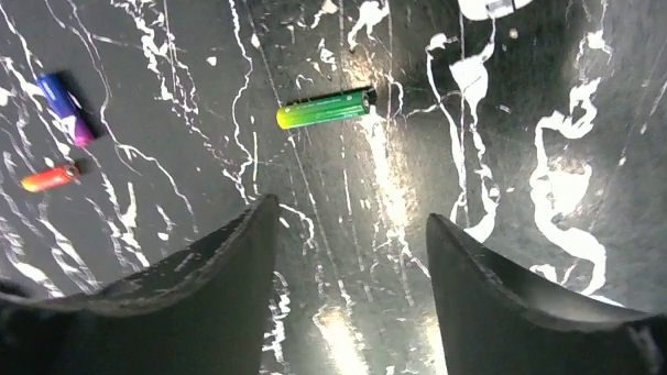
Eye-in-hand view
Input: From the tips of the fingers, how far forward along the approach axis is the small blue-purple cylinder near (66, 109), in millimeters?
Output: 103 mm
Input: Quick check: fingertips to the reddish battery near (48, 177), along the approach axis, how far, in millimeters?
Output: 91 mm
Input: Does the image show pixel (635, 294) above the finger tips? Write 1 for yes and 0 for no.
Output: 0
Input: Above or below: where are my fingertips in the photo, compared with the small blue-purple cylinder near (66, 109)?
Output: below
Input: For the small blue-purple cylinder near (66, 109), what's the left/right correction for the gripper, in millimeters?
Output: left by 163 mm
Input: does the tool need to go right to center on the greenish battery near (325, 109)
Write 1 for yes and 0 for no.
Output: 0
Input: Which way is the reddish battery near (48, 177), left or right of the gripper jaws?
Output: left
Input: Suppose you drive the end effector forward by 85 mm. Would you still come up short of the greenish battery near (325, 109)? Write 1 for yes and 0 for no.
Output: 0
